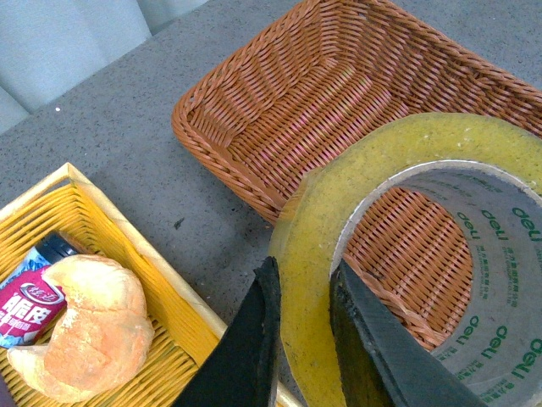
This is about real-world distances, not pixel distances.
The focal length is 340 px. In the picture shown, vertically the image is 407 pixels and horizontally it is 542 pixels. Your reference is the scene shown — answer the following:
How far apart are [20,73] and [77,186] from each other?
0.17 m

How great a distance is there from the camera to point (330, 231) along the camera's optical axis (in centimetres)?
9.5

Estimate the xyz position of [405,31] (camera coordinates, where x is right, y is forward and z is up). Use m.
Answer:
(0.127, 0.317, 0.167)

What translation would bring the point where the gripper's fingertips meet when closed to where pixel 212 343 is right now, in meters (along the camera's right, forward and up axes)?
(-0.047, 0.115, -0.069)

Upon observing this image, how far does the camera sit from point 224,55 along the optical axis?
394 millimetres

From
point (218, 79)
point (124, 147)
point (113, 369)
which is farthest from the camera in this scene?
point (124, 147)

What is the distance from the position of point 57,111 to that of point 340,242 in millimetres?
384

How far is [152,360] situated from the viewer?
0.26m

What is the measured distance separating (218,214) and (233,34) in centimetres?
23.9

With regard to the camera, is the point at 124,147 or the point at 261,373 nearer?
the point at 261,373

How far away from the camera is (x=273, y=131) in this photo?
0.33m

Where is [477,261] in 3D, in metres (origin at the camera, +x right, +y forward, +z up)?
(0.085, 0.139, -0.022)

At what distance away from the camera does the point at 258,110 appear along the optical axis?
1.112 ft

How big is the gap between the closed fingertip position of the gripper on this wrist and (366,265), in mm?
194

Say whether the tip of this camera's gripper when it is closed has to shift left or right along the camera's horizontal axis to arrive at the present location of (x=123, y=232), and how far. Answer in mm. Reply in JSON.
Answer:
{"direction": "left", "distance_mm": 115}

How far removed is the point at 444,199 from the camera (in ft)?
0.45

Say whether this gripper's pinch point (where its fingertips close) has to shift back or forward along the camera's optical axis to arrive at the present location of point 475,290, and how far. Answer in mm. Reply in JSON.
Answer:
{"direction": "forward", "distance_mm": 35}

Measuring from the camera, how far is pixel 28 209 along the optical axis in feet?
0.83

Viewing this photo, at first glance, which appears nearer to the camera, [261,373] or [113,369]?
[261,373]

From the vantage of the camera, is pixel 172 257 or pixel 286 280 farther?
pixel 172 257

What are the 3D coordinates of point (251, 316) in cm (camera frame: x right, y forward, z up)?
(-0.4, 7.4, -2.4)

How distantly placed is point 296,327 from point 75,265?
0.618 ft

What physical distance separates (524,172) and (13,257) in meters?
0.33

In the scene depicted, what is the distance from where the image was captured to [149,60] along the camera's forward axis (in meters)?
0.39

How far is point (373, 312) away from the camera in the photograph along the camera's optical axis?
0.08 meters

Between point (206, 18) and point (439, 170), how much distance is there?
41.5 centimetres

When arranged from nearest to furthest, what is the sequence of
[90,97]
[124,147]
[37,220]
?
[37,220] < [124,147] < [90,97]
